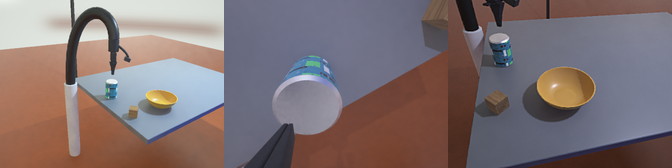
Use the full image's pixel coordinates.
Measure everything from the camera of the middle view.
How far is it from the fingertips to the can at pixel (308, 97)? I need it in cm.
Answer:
4.1cm.
